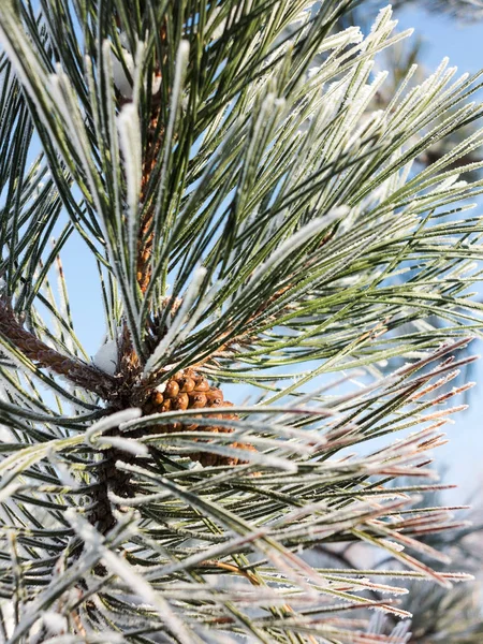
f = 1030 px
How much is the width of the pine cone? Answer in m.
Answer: 0.038 meters
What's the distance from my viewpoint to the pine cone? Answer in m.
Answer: 0.542 meters
